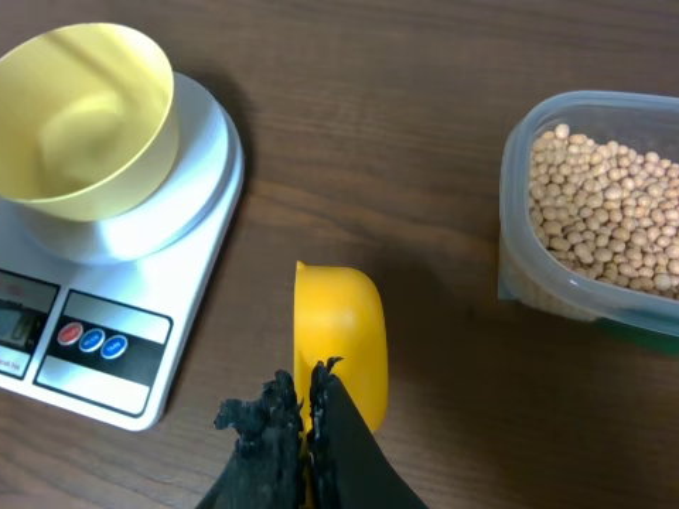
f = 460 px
| the scale at (197, 212) vs the spot at pixel (320, 440) depth delta | 18.7 cm |
| sensor-to-bowl at (70, 120) distance | 27.5 cm |
| farther target (the spot at pixel (321, 412), the spot at pixel (597, 472)) | the spot at pixel (597, 472) |
| the tub at (519, 212) camera range | 22.1 cm |
